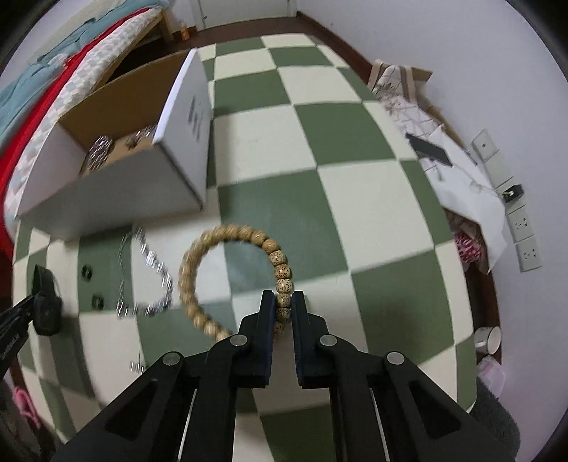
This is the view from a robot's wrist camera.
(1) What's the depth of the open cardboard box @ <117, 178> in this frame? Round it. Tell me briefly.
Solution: Close to 4 inches.
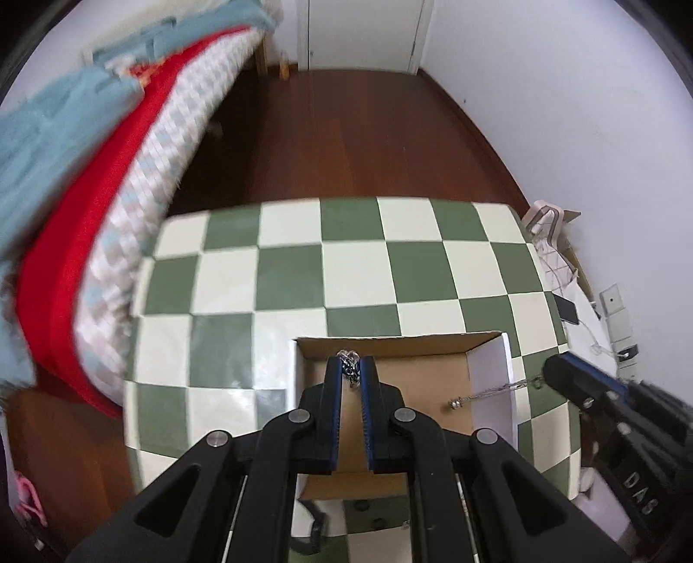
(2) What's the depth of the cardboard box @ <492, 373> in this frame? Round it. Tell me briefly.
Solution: Close to 8 inches.
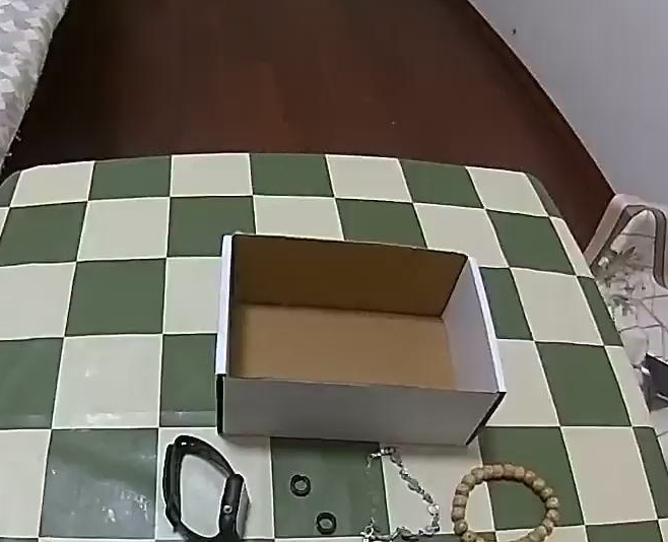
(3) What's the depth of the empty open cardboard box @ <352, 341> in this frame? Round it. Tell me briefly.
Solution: Close to 18 inches.
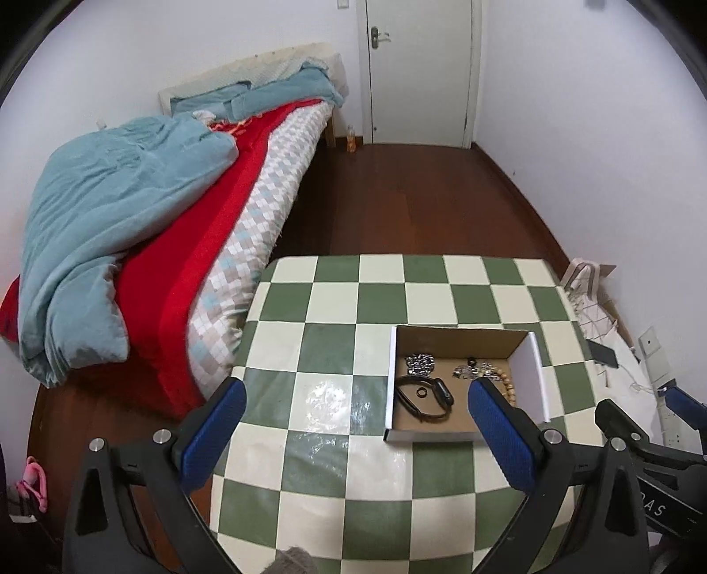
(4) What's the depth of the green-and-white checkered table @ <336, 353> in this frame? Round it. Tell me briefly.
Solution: Close to 14 inches.
